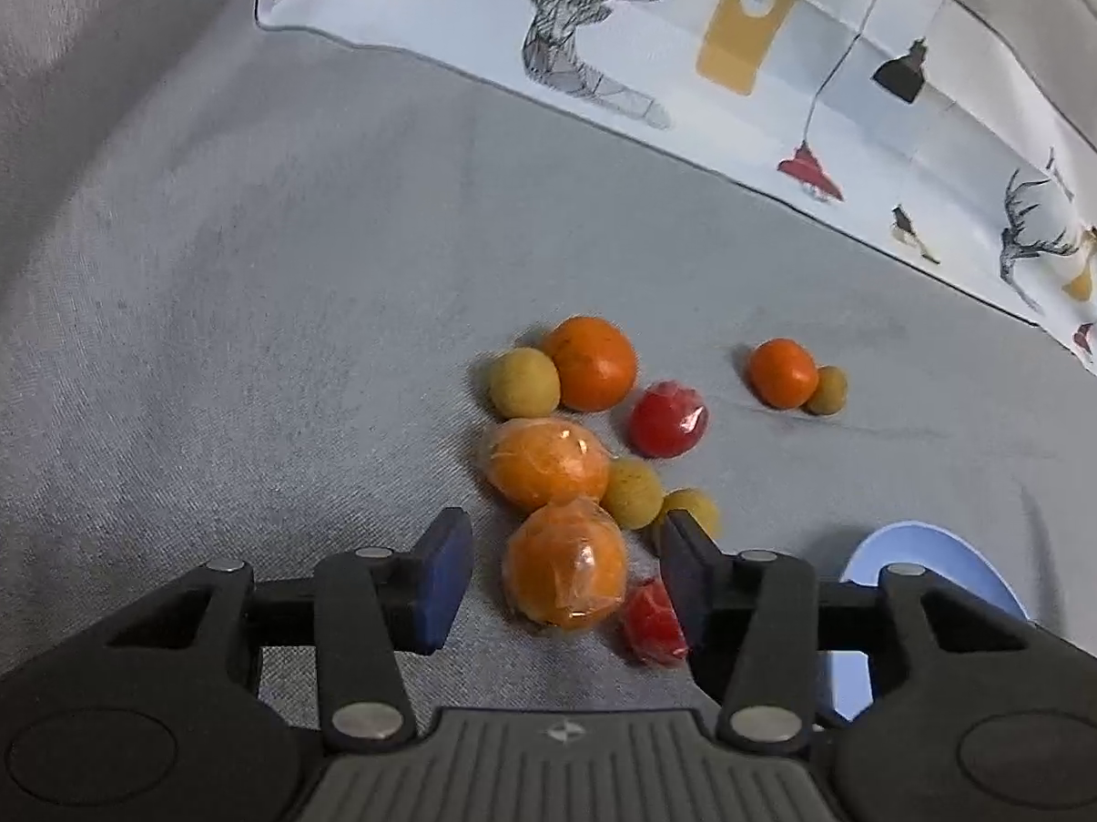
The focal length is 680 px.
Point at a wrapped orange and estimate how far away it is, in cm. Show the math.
Location: (566, 565)
Edges: (502, 563), (628, 563)
Size in the image = 628 - 502 = 126 px
Physical size ~ 3.8 cm
Depth = focal length * physical size / size in the image = 680 * 3.8 / 126 = 20.5 cm
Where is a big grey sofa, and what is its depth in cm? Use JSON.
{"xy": [228, 262], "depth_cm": 23.1}
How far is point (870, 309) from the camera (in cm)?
47.4
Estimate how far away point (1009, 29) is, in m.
0.53
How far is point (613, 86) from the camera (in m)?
0.49
